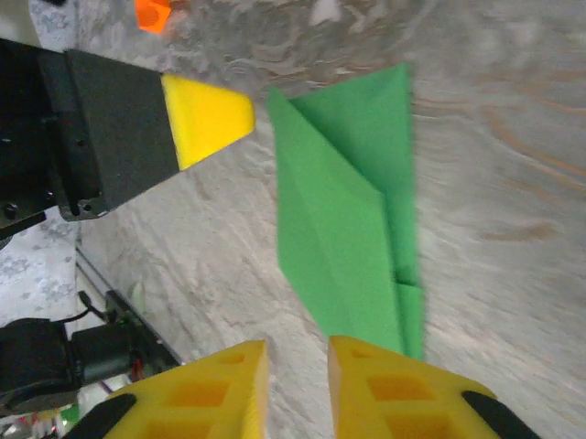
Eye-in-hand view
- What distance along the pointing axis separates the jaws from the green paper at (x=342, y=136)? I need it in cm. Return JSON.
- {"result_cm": 12.0}
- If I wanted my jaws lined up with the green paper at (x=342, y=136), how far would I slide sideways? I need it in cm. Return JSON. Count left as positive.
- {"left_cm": -2.5}
